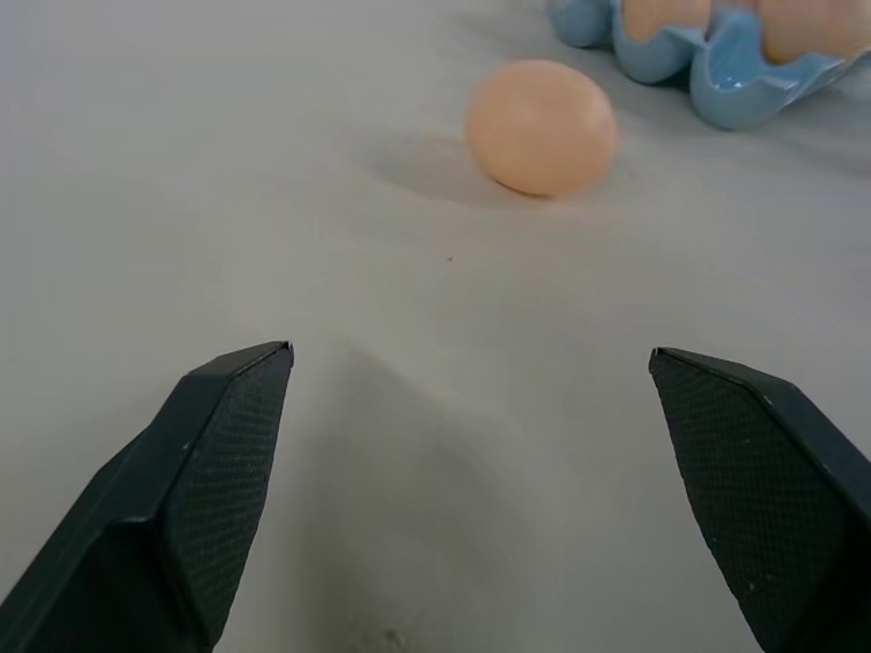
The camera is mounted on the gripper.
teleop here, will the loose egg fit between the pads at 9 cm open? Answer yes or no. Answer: yes
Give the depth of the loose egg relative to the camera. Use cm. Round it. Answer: 17 cm
